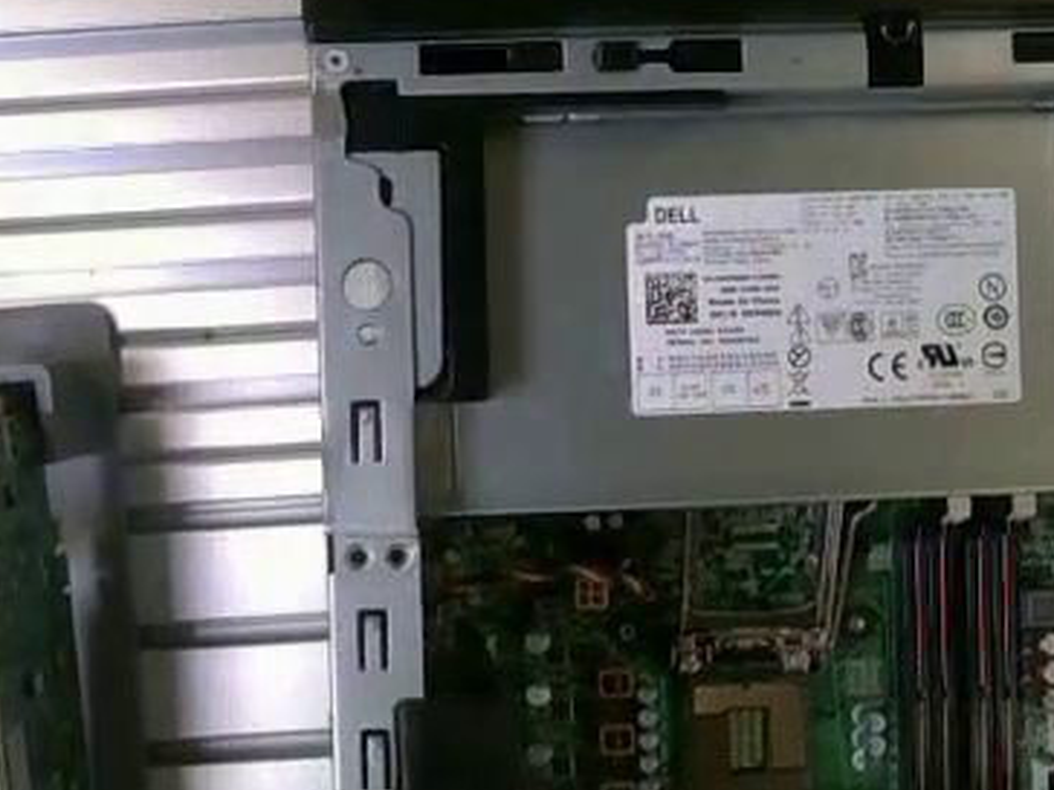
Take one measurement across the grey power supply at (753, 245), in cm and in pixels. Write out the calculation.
Physical size ≈ 7.6 cm
Endpoints: (747, 107), (765, 497)
Apparent size = √((765 − 747)² + (497 − 107)²) = 390 px
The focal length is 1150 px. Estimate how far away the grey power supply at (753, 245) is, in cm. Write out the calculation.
Distance from the camera = focal length × physical size ÷ apparent size = 1150 × 7.6 ÷ 390 = 22.4 cm
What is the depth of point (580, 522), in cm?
36.3
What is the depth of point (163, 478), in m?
0.38
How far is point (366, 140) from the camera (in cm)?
20.8
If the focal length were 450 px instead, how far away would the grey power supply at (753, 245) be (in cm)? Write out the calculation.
Distance from the camera = focal length × physical size ÷ apparent size = 450 × 7.6 ÷ 390 = 8.8 cm
